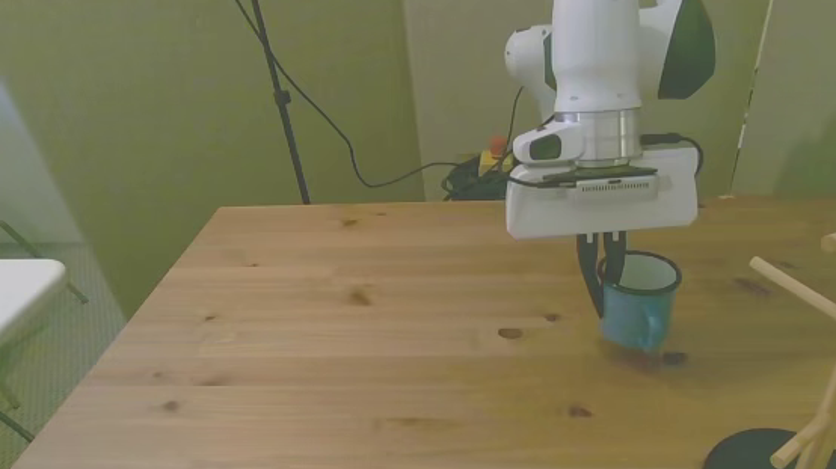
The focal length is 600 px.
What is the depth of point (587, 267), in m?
0.63
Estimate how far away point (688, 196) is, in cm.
60.8
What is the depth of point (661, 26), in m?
0.61
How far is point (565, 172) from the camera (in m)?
0.59
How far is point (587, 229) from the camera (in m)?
0.62
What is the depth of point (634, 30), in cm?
55.3
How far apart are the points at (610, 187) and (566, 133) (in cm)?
7.8
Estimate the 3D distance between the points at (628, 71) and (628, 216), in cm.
14.4
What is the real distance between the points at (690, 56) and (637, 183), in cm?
14.0
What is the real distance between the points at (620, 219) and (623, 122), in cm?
10.2
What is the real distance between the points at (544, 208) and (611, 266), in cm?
9.9
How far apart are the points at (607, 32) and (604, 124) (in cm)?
8.2
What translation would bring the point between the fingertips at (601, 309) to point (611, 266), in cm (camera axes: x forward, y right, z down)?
-2.5, 0.6, -4.9
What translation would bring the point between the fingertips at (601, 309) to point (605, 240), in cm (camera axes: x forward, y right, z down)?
-3.2, -0.2, -7.7
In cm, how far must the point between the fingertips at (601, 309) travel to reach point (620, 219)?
10.9
